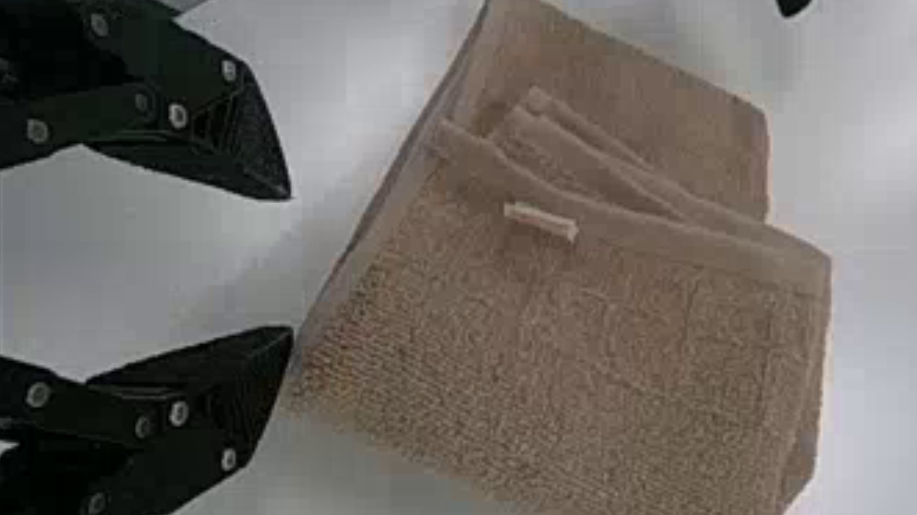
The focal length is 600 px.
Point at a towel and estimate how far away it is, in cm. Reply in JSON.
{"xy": [561, 336], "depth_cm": 23.0}
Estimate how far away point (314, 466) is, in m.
0.202
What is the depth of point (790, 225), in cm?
33.8
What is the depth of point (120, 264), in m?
0.210
